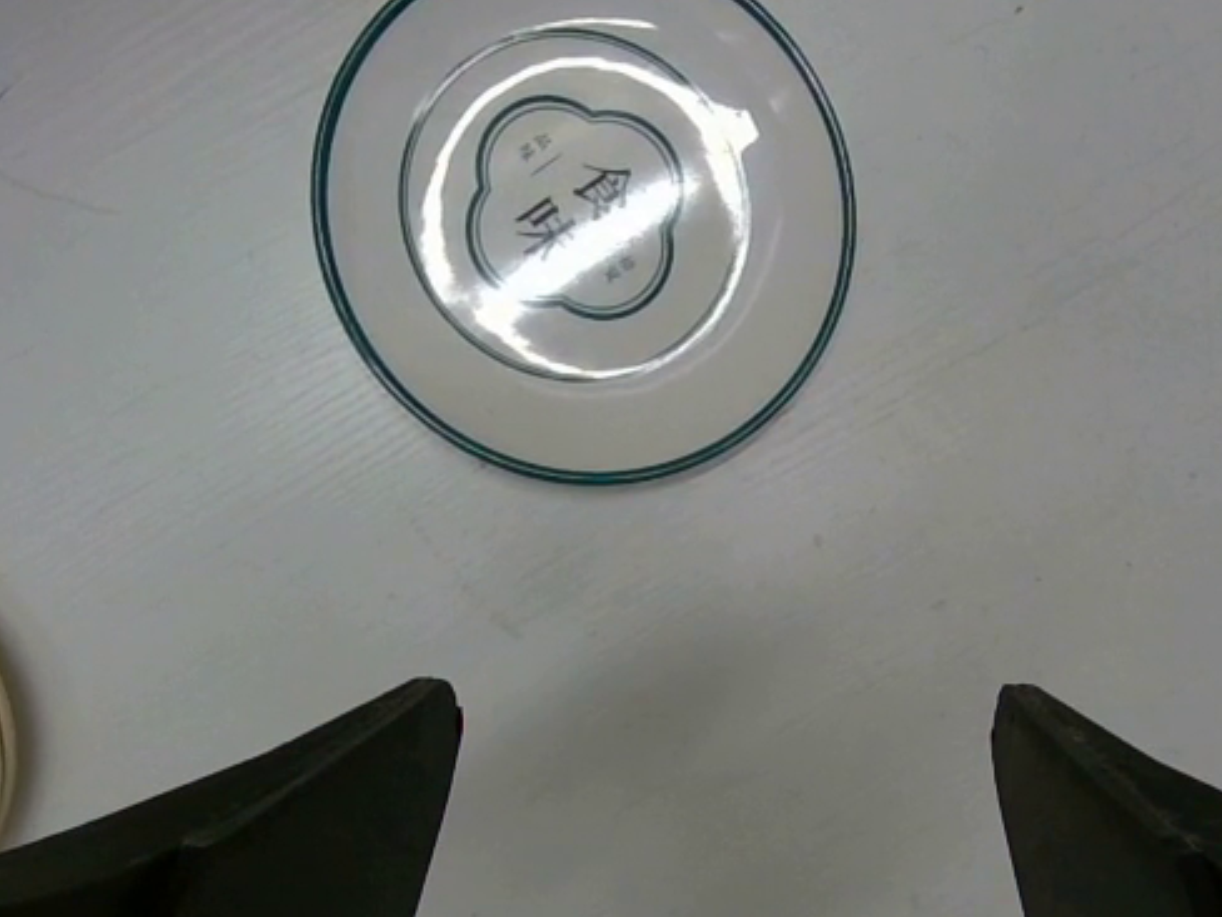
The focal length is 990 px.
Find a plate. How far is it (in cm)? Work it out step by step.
Pixel: (587, 201)
Endpoints: (316, 233), (852, 233)
Apparent size = 852 - 316 = 536 px
Actual size ≈ 18.7 cm
Depth = focal length · actual size / apparent size = 990 · 18.7 / 536 = 34.5 cm
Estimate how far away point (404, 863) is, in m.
0.132
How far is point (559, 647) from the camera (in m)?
0.364
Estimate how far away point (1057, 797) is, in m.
0.117
